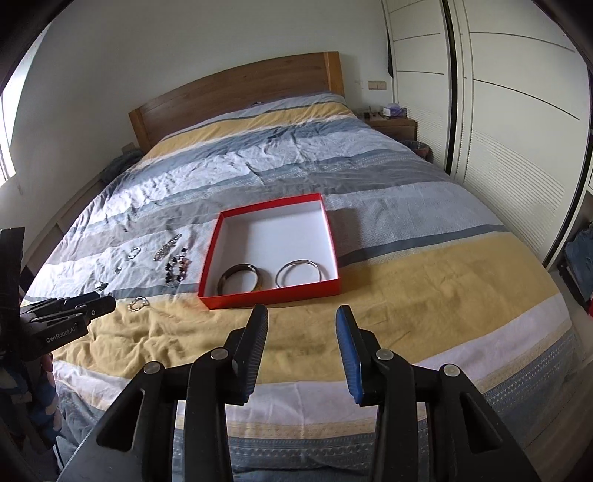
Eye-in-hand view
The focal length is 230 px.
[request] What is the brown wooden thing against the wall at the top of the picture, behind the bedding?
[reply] It is the headboard of the bed.
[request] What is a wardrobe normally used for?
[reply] It is used for storing clothes.
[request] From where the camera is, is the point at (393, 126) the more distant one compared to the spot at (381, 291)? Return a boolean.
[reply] True
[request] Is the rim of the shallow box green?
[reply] No, it's red.
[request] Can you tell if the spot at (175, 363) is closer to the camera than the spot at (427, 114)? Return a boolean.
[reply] True
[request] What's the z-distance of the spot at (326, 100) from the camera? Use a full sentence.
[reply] In camera coordinates, the spot at (326, 100) has a depth of 1.304 meters.
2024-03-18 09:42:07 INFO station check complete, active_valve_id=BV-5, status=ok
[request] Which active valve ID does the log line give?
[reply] The active valve ID is BV-5.
